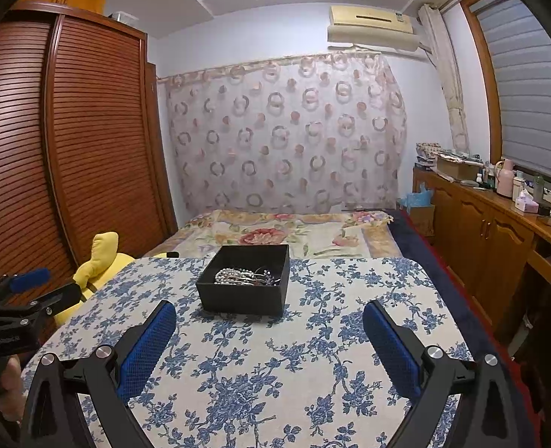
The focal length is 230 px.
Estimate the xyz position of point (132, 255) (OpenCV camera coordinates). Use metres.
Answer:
(-0.783, 0.162, 1.081)

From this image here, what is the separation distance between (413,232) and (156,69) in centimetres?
283.9

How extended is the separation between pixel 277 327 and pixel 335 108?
2071mm

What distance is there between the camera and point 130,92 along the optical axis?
0.99m

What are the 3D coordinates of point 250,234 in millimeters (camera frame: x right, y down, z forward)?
(-148, 60, 1347)

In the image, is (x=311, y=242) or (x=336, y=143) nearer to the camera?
(x=311, y=242)

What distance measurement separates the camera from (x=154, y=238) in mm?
1296

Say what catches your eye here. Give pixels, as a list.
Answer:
- louvred brown wooden wardrobe (64, 154)

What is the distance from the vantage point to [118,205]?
0.99 m

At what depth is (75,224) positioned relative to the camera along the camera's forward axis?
705mm

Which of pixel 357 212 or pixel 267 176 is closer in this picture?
pixel 357 212

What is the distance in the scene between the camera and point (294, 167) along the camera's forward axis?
213.9cm

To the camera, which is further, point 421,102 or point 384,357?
point 421,102

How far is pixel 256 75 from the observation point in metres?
1.86

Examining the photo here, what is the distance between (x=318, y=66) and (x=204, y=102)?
114.3cm

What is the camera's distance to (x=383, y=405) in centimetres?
16.6

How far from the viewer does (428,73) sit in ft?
5.14

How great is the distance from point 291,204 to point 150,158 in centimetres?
139.4
